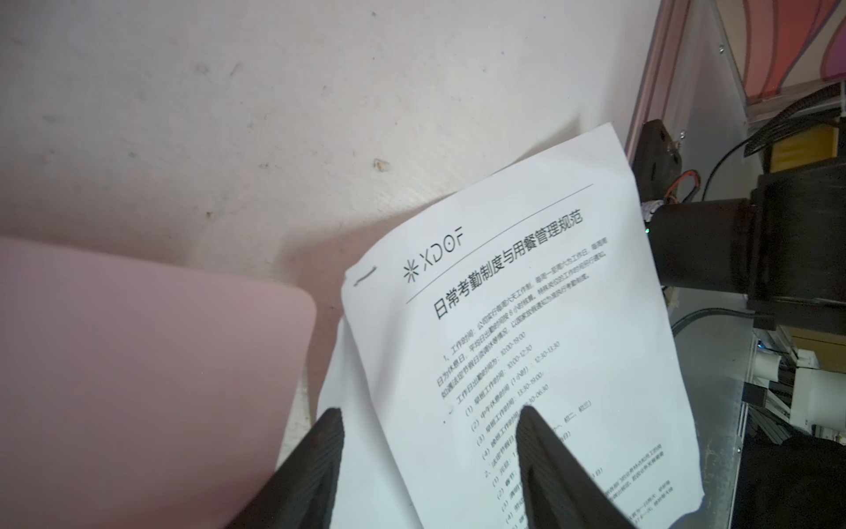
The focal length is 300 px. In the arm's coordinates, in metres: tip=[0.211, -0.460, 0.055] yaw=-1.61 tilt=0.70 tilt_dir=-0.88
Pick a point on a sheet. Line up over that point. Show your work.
Sheet: at (503, 302)
Where the gripper would land: (371, 382)
Gap right in the picture ~ 0.079 m
Gap up in the picture ~ 0.026 m
Picture right, in the arm's axes = (cos(yaw), sin(yaw)) = (cos(-1.61), sin(-1.61)) = (-0.039, -0.999)
Picture up, in the arm's axes = (-sin(yaw), cos(yaw)) = (0.999, -0.039)
Move = gap right * picture right + gap up * picture up = 0.079 * (-0.039, -0.999) + 0.026 * (0.999, -0.039) = (0.023, -0.080) m
New position = tip + move = (0.211, -0.460) + (0.023, -0.080) = (0.234, -0.540) m
Distance to move = sqrt(0.023**2 + (-0.080)**2) = 0.083 m
Lined up before moving (within 0.02 m)? 0.083 >= 0.02, so no
